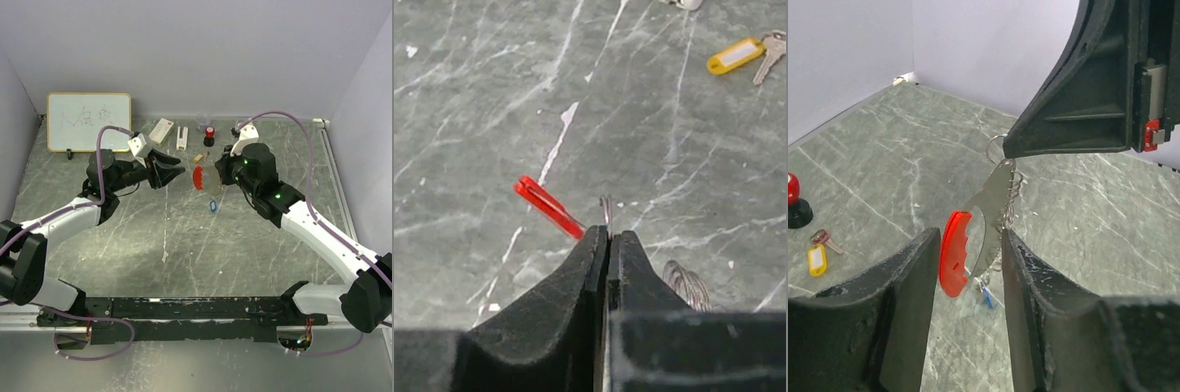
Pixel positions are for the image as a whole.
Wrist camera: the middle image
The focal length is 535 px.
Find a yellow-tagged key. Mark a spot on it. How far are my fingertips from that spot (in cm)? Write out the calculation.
Where the fingertips would meet: pixel (622, 235), depth ≈ 14.9 cm
Yellow-tagged key: pixel (749, 57), depth ≈ 42.1 cm
Ahead = object depth - fingertip depth = 42.1 - 14.9 = 27.2 cm
Right of the fingertips ≈ 9.5 cm
Down from the fingertips ≈ -11.0 cm
Straight-line distance = sqrt(ahead^2 + right^2 + down^2) = sqrt(27.2^2 + 9.5^2 + (-11.0)^2) = 30.8 cm
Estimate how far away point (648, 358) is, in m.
0.033
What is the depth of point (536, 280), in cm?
39.9
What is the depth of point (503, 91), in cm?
46.3
